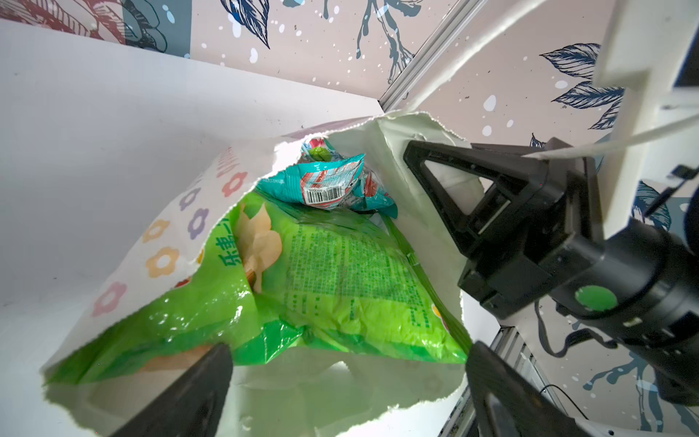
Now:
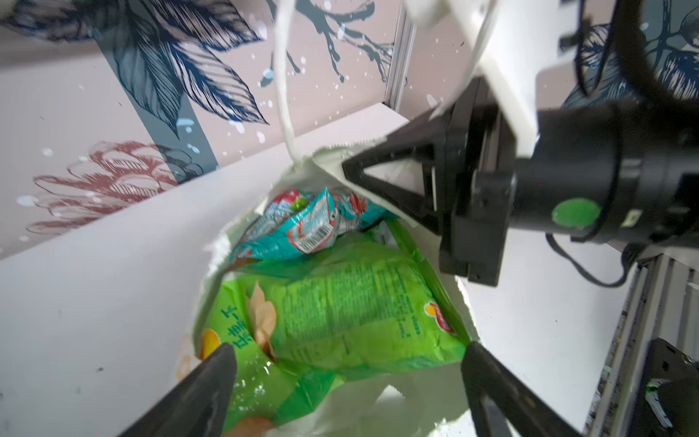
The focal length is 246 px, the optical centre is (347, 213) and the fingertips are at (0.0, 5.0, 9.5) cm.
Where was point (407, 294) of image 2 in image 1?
[416, 288]
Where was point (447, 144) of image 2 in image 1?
[541, 190]
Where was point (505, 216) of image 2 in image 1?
[569, 278]
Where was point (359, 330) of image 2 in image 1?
[371, 301]
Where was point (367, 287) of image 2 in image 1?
[382, 266]
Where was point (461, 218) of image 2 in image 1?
[527, 259]
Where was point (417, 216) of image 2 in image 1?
[454, 228]
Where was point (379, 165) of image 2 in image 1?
[446, 165]
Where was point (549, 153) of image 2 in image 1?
[612, 245]
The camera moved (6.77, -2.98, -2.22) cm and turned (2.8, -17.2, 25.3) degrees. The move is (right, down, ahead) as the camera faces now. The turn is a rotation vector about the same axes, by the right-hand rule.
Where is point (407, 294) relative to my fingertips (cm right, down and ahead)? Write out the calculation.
Match in image 1: (416, 288)
Lens distortion: small
With the camera's turn undone = (416, 288) rotated by (-2.8, 17.2, -25.3) degrees = (541, 253)
Parallax in x = 541 - 407 = 134 px
Pixels from centre = 541 - 347 = 194 px
Depth = (focal length · move right - pixels from centre · move ahead) / parallax = (246 · 6.77 - 194 · (-2.22)) / 134 = (1665.42 - (-430.68)) / 134 = 2096.1 / 134 = 15.6 cm
Right of the camera ≈ 3.8 cm
Down from the camera ≈ 4.8 cm
From the fingertips = (right, down, depth) - fingertips = (3.8, 4.8, 15.6) - (0.0, 5.0, 9.5) = (3.8, -0.2, 6.1) cm
Between the fingers? no
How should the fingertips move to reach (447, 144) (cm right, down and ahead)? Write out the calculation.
Match in image 1: (541, 190)
Lens distortion: small
With the camera's turn undone = (541, 190) rotated by (-2.8, 17.2, -25.3) degrees = (655, 68)
Parallax in x = 655 - 447 = 208 px
Pixels from centre = 655 - 347 = 308 px
Depth = (focal length · move right - pixels from centre · move ahead) / parallax = (246 · 6.77 - 308 · (-2.22)) / 208 = (1665.42 - (-683.76)) / 208 = 2349.18 / 208 = 11.3 cm
Right of the camera ≈ 4.6 cm
Down from the camera ≈ -3.0 cm
From the fingertips = (right, down, depth) - fingertips = (4.6, -3.0, 11.3) - (0.0, 5.0, 9.5) = (4.6, -8.0, 1.8) cm
Between the fingers? no
